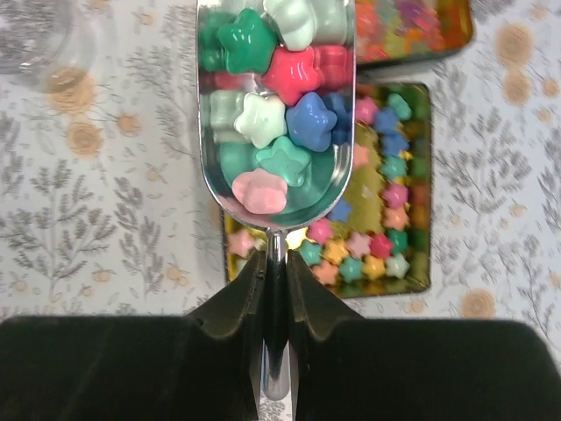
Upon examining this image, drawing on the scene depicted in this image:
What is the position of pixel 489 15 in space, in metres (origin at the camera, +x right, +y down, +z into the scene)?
(0.201, -0.191, 0.327)

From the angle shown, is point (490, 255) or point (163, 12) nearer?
point (163, 12)

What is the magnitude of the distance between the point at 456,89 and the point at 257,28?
0.935 ft

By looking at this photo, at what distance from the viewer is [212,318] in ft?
0.250

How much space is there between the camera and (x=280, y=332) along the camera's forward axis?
116mm

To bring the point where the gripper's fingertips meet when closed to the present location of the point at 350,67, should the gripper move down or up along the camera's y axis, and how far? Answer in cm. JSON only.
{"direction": "up", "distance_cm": 7.0}

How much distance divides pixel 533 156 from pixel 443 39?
0.501ft

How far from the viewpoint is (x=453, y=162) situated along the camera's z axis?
13.13 inches

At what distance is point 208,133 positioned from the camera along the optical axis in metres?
0.123

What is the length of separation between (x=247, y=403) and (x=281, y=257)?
0.056 metres

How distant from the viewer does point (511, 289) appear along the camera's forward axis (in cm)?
35.1

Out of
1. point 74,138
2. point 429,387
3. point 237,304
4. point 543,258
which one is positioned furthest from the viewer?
point 543,258

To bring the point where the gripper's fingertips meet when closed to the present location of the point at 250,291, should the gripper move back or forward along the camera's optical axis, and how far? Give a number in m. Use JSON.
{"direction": "back", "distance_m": 0.053}

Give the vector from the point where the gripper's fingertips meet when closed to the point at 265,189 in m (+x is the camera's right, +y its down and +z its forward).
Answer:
(-0.004, -0.028, -0.027)

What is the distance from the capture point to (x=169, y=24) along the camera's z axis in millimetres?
293

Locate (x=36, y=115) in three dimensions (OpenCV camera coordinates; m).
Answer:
(-0.205, -0.083, 0.286)

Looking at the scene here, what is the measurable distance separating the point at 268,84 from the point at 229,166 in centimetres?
3.1

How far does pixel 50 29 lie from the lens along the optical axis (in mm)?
282

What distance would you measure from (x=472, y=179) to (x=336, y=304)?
31.0 centimetres

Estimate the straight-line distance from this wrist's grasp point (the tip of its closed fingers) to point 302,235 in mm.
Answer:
157

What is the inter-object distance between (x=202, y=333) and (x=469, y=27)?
318mm

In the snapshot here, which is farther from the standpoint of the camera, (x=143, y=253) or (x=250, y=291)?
(x=143, y=253)

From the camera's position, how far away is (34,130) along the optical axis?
11.28 inches

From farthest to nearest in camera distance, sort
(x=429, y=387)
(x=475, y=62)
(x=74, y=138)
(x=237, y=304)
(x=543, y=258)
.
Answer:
(x=543, y=258) → (x=475, y=62) → (x=74, y=138) → (x=237, y=304) → (x=429, y=387)

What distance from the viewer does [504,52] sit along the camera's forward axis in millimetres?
332

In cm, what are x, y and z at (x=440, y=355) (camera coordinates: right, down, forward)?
(1.5, 1.3, 3.2)
